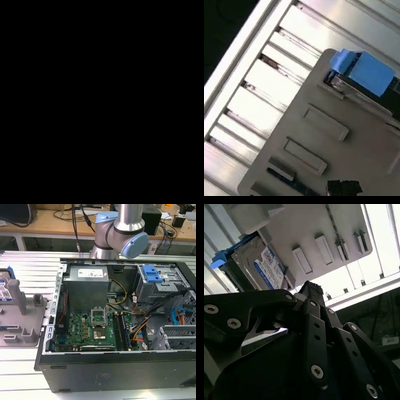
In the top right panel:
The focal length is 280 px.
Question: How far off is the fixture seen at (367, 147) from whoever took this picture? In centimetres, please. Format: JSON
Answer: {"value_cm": 32.9}

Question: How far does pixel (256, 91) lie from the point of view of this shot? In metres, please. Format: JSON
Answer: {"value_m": 0.350}

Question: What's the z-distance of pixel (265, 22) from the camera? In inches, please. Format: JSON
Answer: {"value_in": 13.8}

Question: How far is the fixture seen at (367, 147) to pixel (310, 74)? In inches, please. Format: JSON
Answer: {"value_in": 4.3}

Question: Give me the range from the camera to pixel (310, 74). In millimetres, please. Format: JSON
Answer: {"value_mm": 335}

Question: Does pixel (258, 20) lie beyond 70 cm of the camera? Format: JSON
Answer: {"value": false}

